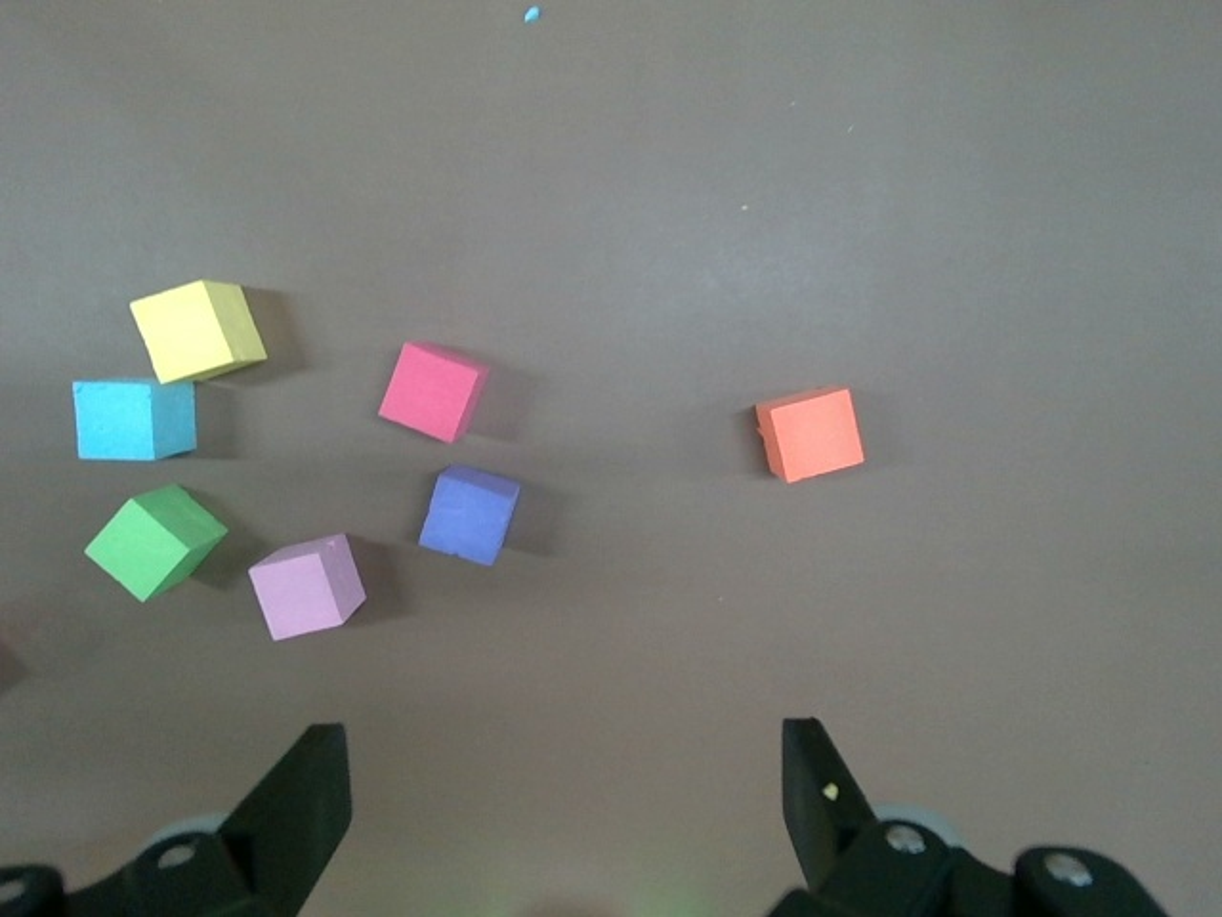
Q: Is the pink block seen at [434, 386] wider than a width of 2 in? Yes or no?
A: Yes
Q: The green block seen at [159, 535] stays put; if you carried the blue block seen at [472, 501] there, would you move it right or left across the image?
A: left
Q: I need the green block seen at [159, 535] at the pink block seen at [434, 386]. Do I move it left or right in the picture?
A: right
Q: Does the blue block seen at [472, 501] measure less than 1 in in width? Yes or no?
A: No
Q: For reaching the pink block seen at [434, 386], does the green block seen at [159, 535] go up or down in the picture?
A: up
